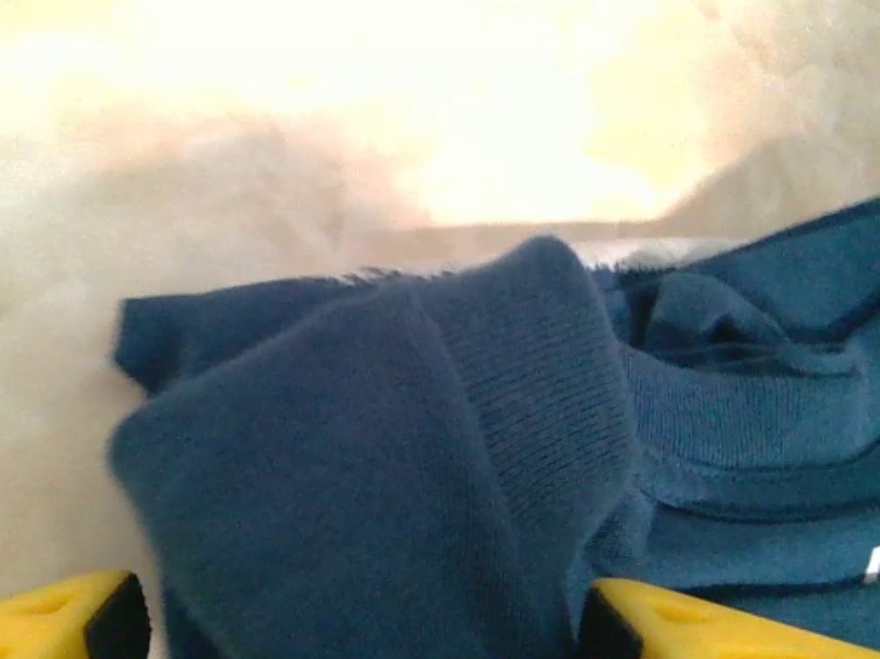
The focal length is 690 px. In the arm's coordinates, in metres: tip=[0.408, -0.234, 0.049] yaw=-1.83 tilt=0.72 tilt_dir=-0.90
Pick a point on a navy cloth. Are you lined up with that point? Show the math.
Navy cloth: at (386, 475)
Going straight down, the gripper lands at: (363, 610)
Offset right in the picture ≈ -0.005 m, ignoring height (the point only appears right of the landing spot because of the viewpoint)
Offset up in the picture ≈ 0.019 m
Picture right, in the arm's axes = (cos(yaw), sin(yaw)) = (cos(-1.83), sin(-1.83)) = (-0.256, -0.967)
Picture up, in the arm's axes = (-sin(yaw), cos(yaw)) = (0.967, -0.256)
Move = offset right * picture right + offset up * picture up = -0.005 * (-0.256, -0.967) + 0.019 * (0.967, -0.256) = (0.020, 0.000) m
Goal = tip + move = (0.408, -0.234) + (0.020, 0.000) = (0.428, -0.234) m
Length of the move = sqrt(0.020^2 + 0.000^2) = 0.02000 m
Lined up (within 0.02 m)? 0.02000 >= 0.02, so no
